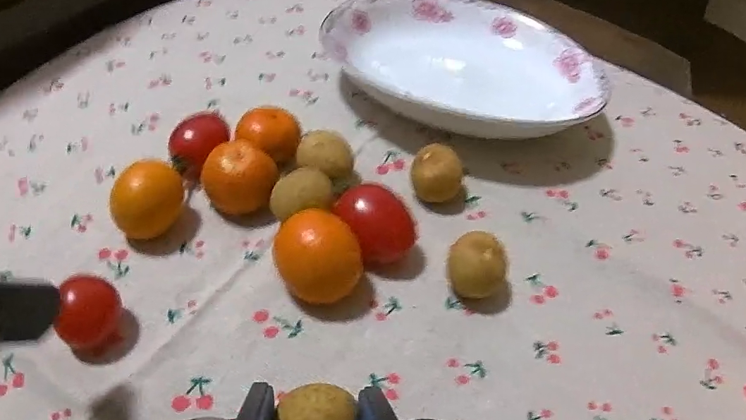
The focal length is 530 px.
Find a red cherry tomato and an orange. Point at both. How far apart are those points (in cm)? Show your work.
Red cherry tomato: pixel (380, 220), depth ≈ 20.4 cm
Orange: pixel (317, 258), depth ≈ 18.9 cm
Gap in the image plane ≈ 2.9 cm
Depth gap = 20.4 - 18.9 = 1.5 cm
Straight-line distance = √(gap in the image plane² + depth gap²) = √(2.9² + 1.5²) = 3.3 cm
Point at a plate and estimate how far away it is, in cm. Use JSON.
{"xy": [458, 63], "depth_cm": 32.7}
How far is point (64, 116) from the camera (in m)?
0.28
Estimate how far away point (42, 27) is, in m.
0.32
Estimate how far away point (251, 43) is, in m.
0.34
